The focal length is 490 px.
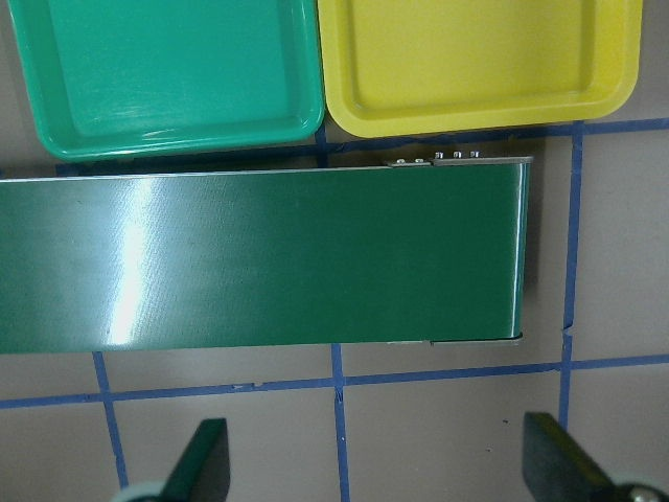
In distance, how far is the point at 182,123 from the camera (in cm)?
44.2

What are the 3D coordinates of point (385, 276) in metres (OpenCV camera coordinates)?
(0.041, 0.021, 0.408)

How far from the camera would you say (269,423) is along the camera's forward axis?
1.710ft

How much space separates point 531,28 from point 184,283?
372 mm

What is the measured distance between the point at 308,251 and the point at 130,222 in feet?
0.48

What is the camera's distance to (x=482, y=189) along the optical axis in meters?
0.39

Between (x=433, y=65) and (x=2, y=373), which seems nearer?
(x=433, y=65)

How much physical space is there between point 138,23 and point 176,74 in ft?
0.17

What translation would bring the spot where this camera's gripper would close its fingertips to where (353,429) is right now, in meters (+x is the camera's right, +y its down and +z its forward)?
(0.007, 0.134, 0.363)

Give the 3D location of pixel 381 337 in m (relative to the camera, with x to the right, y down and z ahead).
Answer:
(0.038, 0.074, 0.419)

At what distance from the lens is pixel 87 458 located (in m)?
0.53

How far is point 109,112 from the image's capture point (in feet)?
1.44

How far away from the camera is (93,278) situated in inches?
16.07

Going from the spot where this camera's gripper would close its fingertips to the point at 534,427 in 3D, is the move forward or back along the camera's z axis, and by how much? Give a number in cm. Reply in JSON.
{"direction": "back", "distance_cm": 2.4}

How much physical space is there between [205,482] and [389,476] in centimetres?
46.8

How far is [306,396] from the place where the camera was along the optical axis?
51.3 cm

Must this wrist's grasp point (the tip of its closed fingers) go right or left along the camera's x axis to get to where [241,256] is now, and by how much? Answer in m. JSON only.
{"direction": "left", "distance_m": 0.090}

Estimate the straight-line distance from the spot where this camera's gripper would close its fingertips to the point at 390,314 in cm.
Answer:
25.7

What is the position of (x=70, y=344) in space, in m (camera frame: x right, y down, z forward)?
(-0.231, 0.081, 0.421)

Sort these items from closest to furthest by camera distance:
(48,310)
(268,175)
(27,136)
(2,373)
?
(268,175) < (48,310) < (27,136) < (2,373)

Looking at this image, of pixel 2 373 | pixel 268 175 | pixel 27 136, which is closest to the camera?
pixel 268 175

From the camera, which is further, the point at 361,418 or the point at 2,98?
the point at 361,418

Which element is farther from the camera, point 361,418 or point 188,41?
point 361,418

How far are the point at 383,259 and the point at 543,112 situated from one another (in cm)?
18.6

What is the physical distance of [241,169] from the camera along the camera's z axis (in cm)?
45.5

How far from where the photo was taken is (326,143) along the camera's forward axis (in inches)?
17.67
